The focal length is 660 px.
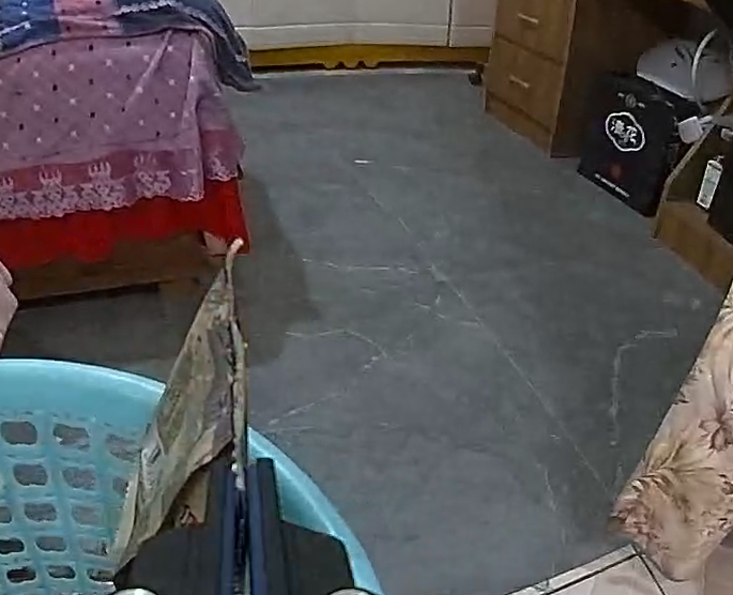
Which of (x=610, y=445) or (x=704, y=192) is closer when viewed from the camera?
(x=610, y=445)

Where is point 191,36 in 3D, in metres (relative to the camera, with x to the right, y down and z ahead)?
(-0.232, -0.365, 0.845)

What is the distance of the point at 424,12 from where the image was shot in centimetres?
240.3

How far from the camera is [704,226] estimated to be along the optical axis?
1379 mm

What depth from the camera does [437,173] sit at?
1.658 m

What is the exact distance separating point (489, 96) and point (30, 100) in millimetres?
1604

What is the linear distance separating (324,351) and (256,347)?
0.360ft

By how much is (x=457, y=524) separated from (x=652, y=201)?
1118 millimetres

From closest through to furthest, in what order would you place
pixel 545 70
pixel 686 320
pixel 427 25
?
pixel 686 320
pixel 545 70
pixel 427 25

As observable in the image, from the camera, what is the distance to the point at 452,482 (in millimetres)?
857

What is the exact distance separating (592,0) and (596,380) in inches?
43.33

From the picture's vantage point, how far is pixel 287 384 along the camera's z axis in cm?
97.7

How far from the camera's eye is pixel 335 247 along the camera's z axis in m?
1.317

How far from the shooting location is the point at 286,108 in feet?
6.523

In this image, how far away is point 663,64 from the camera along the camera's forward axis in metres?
1.610

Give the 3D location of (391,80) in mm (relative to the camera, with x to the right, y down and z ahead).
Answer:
(108, -778, 2303)

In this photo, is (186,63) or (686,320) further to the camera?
(686,320)
